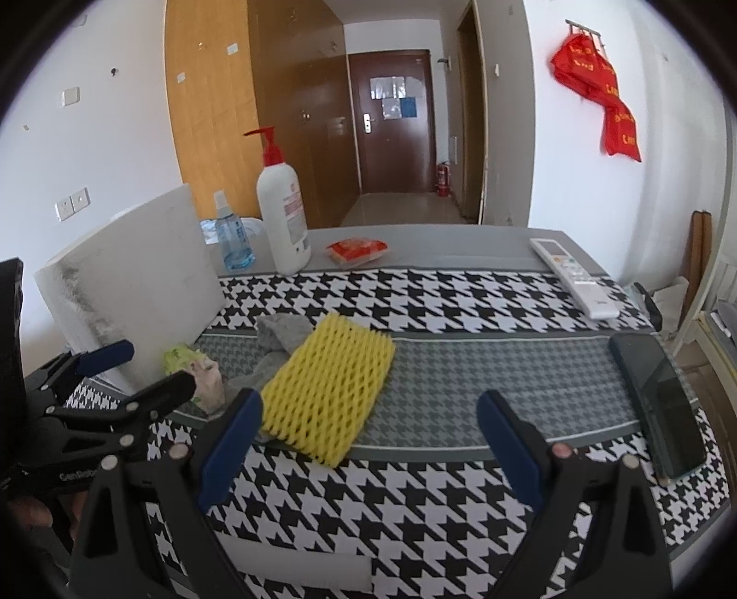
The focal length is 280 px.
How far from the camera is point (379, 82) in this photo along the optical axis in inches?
105.51

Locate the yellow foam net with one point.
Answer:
(328, 390)

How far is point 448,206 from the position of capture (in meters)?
2.98

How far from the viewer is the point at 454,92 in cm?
218.5

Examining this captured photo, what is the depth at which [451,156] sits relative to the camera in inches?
115.63

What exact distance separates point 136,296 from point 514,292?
0.39 meters

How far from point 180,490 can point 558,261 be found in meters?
0.41

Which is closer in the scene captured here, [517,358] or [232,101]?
[517,358]

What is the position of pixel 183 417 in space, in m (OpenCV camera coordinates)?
(-0.161, 0.090, 0.194)

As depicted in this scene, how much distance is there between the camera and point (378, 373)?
0.21 m

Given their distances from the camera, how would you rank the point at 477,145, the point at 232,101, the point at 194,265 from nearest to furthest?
the point at 194,265 → the point at 232,101 → the point at 477,145

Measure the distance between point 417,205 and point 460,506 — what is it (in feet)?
10.68

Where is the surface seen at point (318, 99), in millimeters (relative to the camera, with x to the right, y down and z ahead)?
(-422, -1765, 1806)

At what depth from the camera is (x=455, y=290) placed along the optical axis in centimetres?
30.8

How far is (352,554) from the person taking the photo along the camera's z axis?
0.11m

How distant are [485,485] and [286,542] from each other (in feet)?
0.41

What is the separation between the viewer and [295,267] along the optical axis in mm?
366

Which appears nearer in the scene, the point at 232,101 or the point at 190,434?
the point at 190,434
